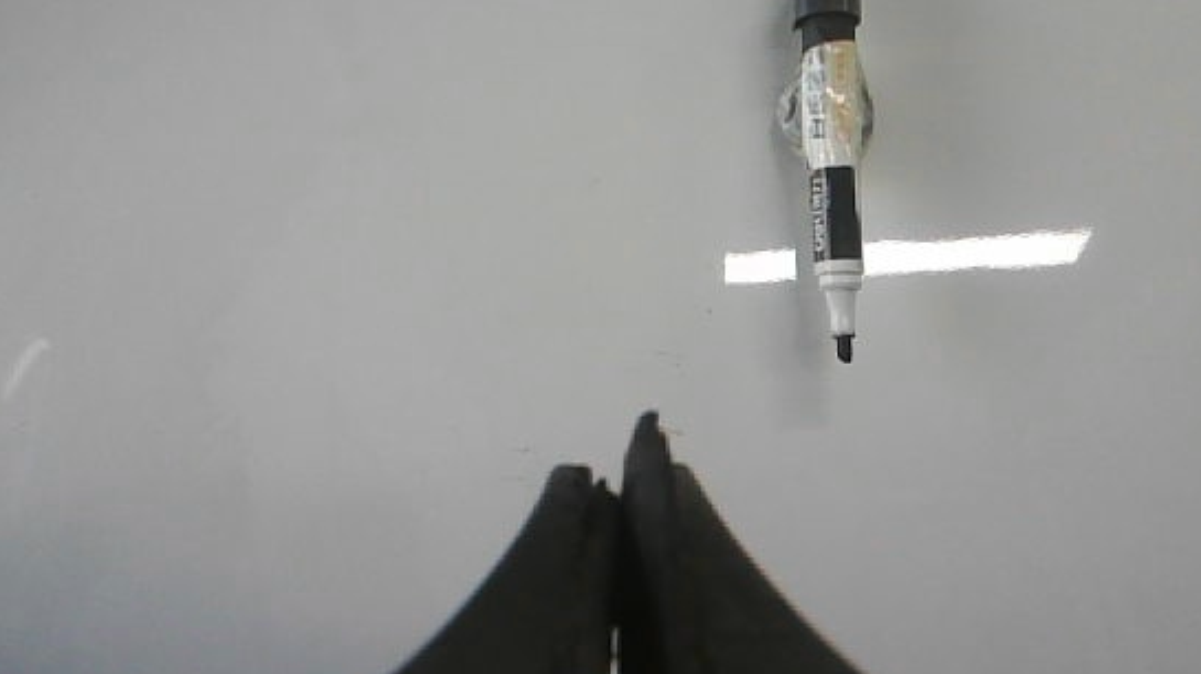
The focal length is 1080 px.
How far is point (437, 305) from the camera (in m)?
0.354
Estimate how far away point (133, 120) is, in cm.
36.0
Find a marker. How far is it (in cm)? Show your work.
Pixel: (836, 115)
Edges: (801, 139), (867, 136)
Apparent size = sqrt((867 - 801)**2 + (139 - 136)**2) = 66 px
True size ~ 2.0 cm
Distance = focal length * true size / apparent size = 1080 * 2.0 / 66 = 32.7 cm
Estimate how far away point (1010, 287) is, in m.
0.347
